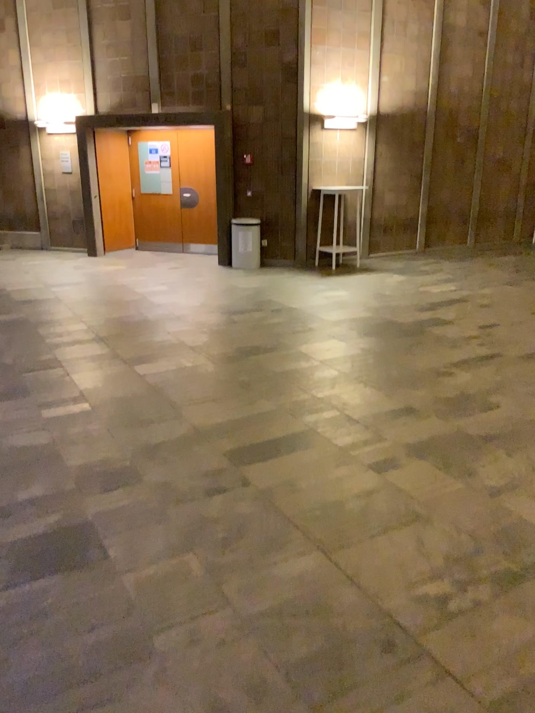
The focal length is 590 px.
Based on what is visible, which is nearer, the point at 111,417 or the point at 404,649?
the point at 404,649

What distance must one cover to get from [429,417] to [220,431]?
50.3 inches

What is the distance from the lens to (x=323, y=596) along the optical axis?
7.02ft

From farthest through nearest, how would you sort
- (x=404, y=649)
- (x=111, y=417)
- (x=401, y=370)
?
1. (x=401, y=370)
2. (x=111, y=417)
3. (x=404, y=649)

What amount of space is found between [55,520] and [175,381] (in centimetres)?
171

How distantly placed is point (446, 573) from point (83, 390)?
269cm

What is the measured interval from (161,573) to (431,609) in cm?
100

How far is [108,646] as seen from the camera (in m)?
1.91

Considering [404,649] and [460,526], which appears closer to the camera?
[404,649]

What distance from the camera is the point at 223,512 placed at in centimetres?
264

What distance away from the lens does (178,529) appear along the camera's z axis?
8.27 ft

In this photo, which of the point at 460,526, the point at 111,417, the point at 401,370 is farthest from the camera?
the point at 401,370

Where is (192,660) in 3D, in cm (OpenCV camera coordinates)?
(-23, 98, 186)

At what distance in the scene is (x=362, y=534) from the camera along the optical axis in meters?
2.49

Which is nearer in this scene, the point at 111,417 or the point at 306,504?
the point at 306,504

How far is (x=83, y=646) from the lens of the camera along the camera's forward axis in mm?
1915

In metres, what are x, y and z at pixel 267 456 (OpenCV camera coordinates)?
(0.01, 0.57, 3.14)

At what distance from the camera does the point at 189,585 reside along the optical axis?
7.19ft

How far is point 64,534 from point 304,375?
2225mm

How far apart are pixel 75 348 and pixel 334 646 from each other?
3620 millimetres

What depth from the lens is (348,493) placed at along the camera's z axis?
9.18 feet

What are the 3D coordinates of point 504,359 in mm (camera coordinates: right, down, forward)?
(1843, 82, 4582)

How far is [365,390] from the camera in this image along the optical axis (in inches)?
160
